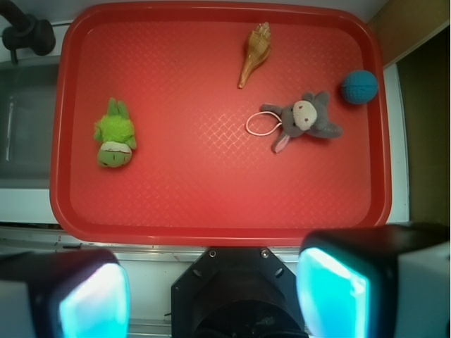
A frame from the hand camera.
Input: Is the blue ball more than 2.1 cm wide, edge to edge?
Output: Yes.
Input: The blue ball — depth (cm)? Roughly is fine.
Output: 28 cm.
Input: Checking: how far is the gray animal at (304, 122) from the red tray at (212, 212) (cm)? Roughly is fine.
Output: 15 cm.
